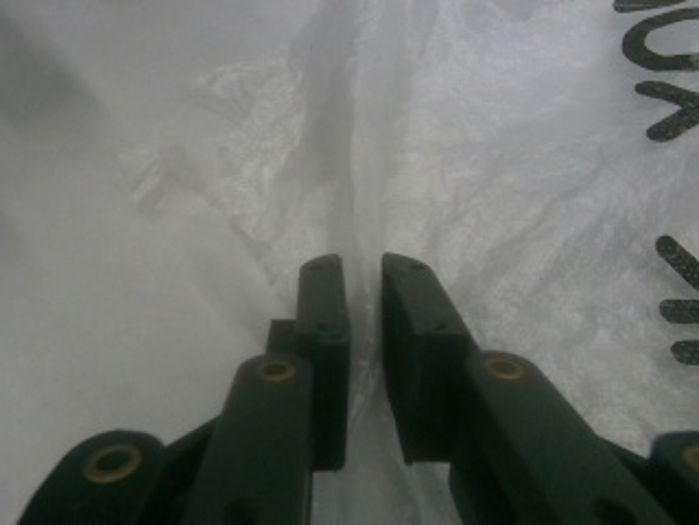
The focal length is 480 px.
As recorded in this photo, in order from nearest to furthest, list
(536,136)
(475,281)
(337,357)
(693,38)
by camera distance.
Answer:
(337,357) < (475,281) < (536,136) < (693,38)

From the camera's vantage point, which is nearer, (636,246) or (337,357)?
(337,357)

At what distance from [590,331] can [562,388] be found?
0.53 inches

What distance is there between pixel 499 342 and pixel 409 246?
0.093 ft

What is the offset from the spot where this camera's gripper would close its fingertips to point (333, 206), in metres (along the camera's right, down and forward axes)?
(-0.005, -0.022, 0.004)

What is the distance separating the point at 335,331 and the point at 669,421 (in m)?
0.07

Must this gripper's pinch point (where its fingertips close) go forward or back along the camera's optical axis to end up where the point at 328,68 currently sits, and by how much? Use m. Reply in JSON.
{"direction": "forward", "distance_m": 0.027}

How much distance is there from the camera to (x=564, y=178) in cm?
11.7

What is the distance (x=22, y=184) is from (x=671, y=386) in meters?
0.17

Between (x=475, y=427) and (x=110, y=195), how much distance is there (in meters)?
0.12

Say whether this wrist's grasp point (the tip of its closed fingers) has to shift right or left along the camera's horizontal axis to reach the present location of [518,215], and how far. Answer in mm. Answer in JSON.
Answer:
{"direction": "right", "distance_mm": 37}

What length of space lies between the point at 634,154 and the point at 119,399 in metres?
0.14

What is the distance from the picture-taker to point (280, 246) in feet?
0.37

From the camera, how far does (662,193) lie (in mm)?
112

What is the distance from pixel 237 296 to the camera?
109 millimetres

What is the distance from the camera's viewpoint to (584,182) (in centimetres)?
11.6

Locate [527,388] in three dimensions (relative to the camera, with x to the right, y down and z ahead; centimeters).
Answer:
(2.4, 1.7, 6.6)

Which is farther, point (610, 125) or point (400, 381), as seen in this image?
point (610, 125)

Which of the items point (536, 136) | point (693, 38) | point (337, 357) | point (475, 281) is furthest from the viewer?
point (693, 38)

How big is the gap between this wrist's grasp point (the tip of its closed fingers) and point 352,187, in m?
0.03

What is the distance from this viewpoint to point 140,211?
5.13 inches

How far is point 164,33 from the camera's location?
15.8 centimetres

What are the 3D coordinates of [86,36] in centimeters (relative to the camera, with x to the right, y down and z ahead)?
(-9.2, -7.9, 15.8)

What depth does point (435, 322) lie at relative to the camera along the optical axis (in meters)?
0.08

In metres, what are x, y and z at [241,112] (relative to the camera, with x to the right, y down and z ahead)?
(-0.032, -0.044, 0.136)

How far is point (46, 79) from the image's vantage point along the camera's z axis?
5.92 inches

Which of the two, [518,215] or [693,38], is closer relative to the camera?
[518,215]
